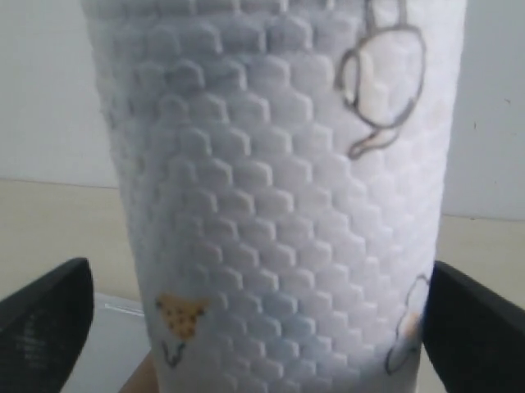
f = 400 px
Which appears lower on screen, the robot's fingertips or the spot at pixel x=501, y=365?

The spot at pixel x=501, y=365.

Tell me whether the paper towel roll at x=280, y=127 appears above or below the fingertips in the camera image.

Above.

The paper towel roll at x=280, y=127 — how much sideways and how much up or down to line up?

0.1 inches right / 2.2 inches up.

